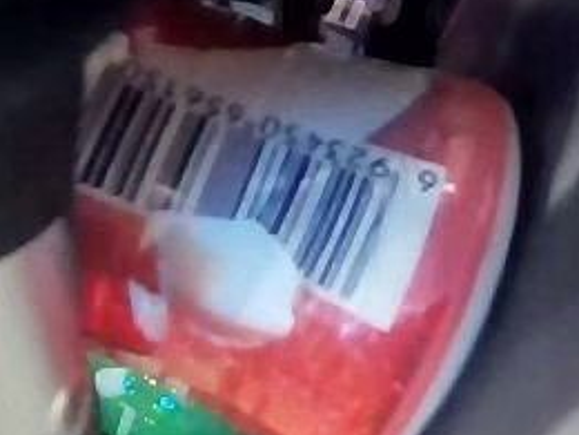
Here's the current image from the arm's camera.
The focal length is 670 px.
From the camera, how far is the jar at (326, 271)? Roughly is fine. 9 cm.
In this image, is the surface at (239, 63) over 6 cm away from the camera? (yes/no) yes
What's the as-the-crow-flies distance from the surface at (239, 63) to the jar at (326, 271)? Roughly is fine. Around 3 cm.
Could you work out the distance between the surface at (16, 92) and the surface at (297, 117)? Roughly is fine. The distance is about 5 cm.
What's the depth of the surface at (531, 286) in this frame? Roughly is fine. About 10 cm from the camera.
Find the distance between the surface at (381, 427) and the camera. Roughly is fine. 10 cm or so.
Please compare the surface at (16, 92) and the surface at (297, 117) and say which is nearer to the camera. It looks like the surface at (16, 92) is nearer.
